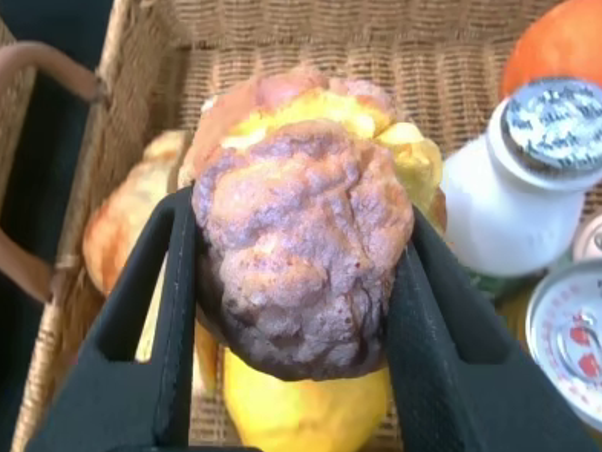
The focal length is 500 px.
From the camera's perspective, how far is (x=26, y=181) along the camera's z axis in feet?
1.016

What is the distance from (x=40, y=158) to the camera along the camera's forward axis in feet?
1.041

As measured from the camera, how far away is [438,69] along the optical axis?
33.4 cm

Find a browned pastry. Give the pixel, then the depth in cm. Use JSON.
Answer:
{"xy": [294, 239], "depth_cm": 9.3}

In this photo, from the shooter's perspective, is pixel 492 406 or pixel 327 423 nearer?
pixel 492 406

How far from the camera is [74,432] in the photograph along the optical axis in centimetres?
6.5

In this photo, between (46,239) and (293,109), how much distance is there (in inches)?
9.38

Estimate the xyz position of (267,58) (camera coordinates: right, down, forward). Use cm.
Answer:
(-2.4, -11.4, 33.9)

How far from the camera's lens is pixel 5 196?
0.305 meters

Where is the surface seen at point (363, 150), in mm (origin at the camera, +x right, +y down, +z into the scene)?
(12, -15, 102)

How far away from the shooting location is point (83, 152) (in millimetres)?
236

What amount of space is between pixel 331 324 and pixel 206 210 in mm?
33

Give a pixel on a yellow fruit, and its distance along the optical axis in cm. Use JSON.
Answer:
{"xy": [305, 423], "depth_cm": 18.8}

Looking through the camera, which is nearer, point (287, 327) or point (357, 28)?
point (287, 327)

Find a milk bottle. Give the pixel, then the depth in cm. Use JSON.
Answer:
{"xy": [526, 178], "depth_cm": 14.5}

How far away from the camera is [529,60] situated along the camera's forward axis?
265 millimetres

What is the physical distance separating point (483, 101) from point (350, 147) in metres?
0.253

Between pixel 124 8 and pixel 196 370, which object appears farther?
pixel 124 8

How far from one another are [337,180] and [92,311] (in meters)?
0.177

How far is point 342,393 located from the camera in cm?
19.0
